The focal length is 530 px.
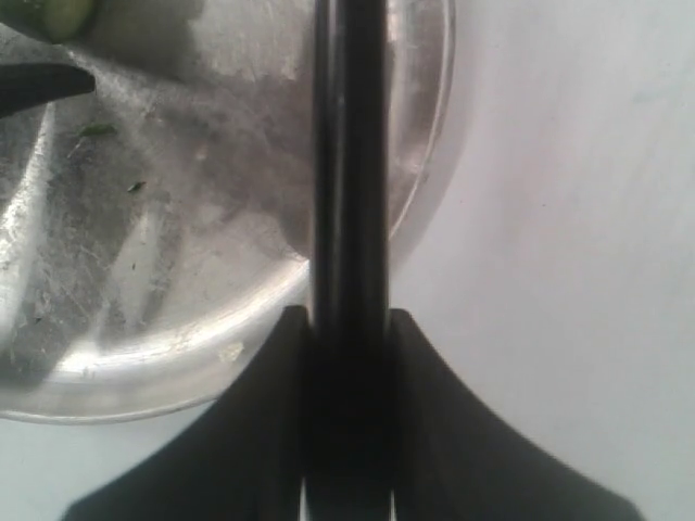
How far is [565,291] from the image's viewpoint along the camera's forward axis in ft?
0.69

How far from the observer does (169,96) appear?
194 mm

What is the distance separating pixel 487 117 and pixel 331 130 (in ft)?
0.38

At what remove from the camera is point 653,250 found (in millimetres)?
207

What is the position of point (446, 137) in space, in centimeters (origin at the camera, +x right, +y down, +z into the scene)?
(3.8, -3.7, 20.4)

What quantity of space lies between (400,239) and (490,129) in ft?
0.18

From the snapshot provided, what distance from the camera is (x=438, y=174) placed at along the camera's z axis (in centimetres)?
20.6

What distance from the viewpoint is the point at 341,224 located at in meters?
0.10

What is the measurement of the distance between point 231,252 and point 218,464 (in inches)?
5.41

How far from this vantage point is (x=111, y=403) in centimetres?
20.9

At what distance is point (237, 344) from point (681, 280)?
0.17m

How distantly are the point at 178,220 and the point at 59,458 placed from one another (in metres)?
0.11

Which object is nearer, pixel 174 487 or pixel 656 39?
pixel 174 487

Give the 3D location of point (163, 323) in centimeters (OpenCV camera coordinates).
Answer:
(-6.9, 3.4, 20.4)

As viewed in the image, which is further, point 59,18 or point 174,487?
point 59,18

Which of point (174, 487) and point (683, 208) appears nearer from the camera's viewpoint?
point (174, 487)

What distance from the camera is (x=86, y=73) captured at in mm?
189

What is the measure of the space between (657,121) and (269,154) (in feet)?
0.47

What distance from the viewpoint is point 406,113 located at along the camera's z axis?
20.3 centimetres

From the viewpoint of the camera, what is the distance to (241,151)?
0.20m

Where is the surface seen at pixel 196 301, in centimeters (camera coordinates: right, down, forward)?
(-5.7, 2.5, 20.3)
